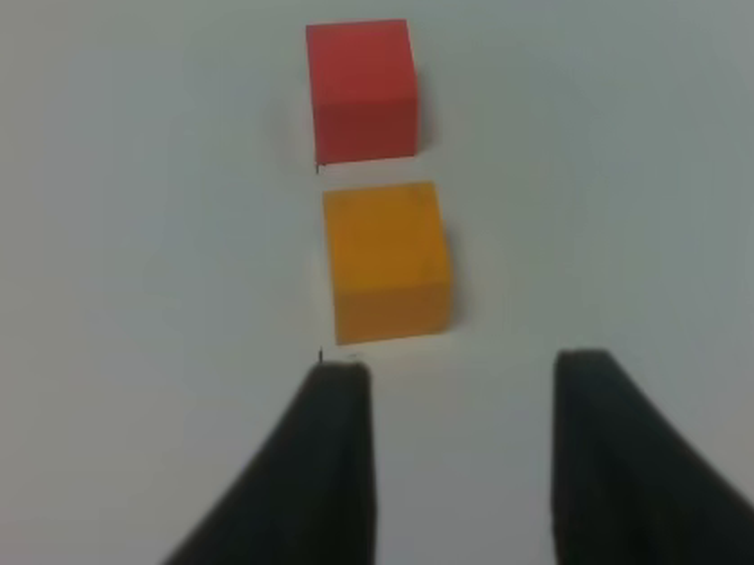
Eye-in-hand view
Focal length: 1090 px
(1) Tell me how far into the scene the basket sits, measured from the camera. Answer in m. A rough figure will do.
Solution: I can't tell, because I don't see any basket.
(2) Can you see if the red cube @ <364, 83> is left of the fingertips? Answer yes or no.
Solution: Yes
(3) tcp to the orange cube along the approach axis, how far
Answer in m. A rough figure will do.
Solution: About 0.22 metres
